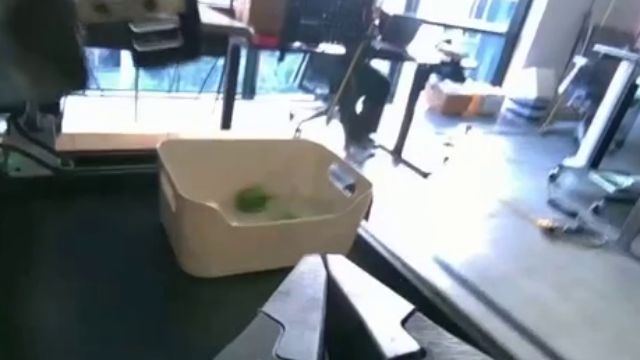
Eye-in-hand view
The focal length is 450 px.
**How far away does pixel column 127, row 102 sit from the point where this was shot? Roughly is fine. Spell it out.**
two hundred ninety-four centimetres

**the camera and pixel column 248, row 253 less than 20 centimetres apart? Write 1 for yes and 0 for no.**
0

**what is distance of pixel column 541, row 83 to the camera
Roughly is fine. Spell it out.**
four hundred sixty-five centimetres

**If you measured from the camera, would pixel column 255, row 212 or pixel column 575, row 43 be closer?**
pixel column 255, row 212

